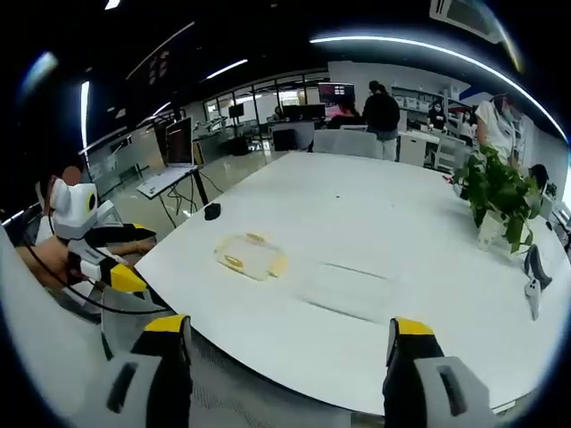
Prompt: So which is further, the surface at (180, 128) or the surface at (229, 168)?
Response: The surface at (229, 168)

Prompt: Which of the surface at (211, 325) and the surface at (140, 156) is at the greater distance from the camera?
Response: The surface at (140, 156)

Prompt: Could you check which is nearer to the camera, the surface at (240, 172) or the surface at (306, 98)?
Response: The surface at (240, 172)

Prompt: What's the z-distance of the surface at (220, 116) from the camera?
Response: Approximately 4.89 m

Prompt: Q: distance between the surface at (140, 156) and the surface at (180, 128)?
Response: Approximately 5.22 m

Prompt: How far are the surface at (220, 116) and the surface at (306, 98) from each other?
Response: Approximately 2.67 m

